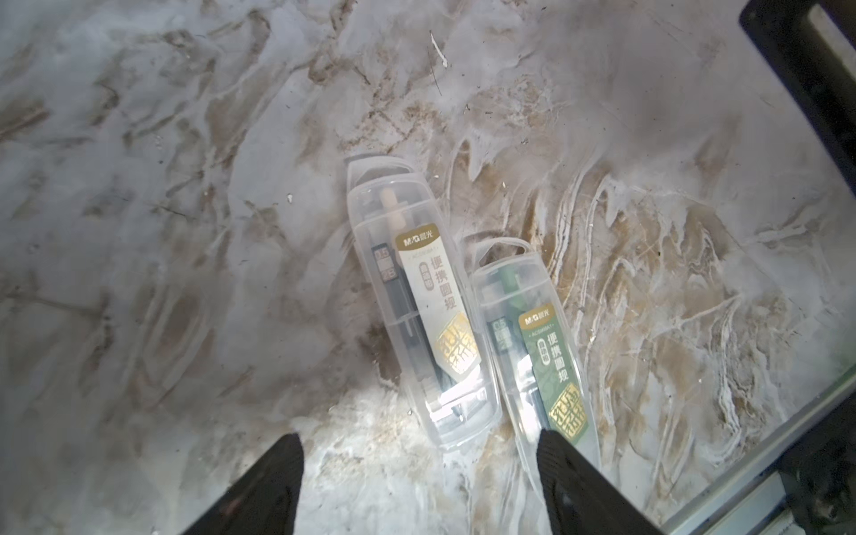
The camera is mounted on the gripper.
Query: Is the gap between the fingertips and the green label seen at <539, 322> smaller than 1 in? Write 1 for yes and 0 for no.
Result: 0
